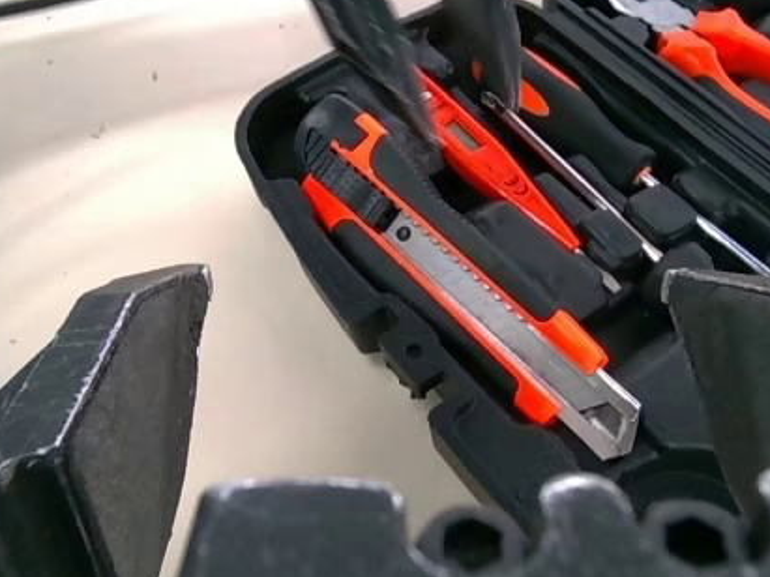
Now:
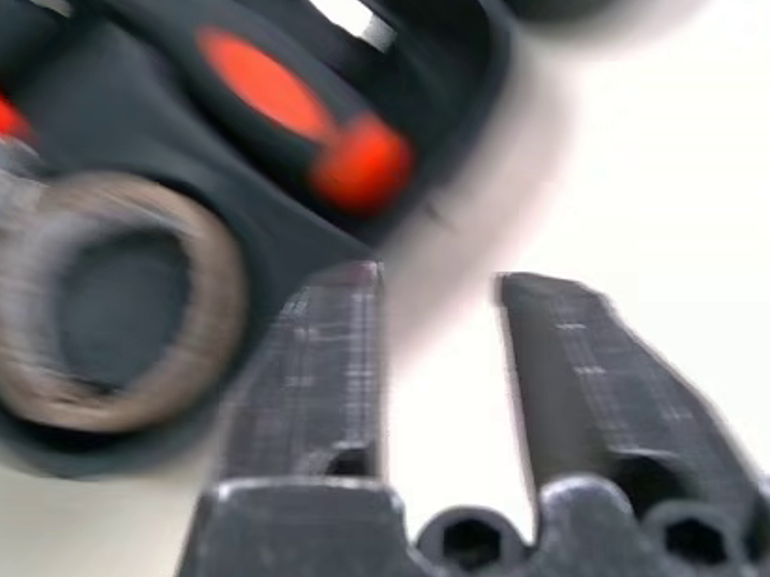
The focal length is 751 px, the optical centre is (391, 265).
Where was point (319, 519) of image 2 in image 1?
on the gripper
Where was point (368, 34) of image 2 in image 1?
out of view
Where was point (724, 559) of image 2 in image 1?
on the gripper
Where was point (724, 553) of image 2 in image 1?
on the gripper
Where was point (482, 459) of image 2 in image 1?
out of view
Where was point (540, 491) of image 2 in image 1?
on the gripper
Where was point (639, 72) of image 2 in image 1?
out of view
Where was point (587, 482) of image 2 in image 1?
on the gripper
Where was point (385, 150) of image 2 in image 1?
out of view
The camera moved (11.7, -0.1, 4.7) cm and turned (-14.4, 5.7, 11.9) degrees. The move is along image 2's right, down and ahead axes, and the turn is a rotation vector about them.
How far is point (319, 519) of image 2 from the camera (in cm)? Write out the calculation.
Same point in image 1: it moves with the camera, so can't triangulate
Depth by eye ≈ 5.7 cm
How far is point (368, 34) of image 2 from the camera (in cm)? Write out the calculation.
Same point in image 1: out of view, so can't triangulate
Depth by eye ≈ 19.3 cm
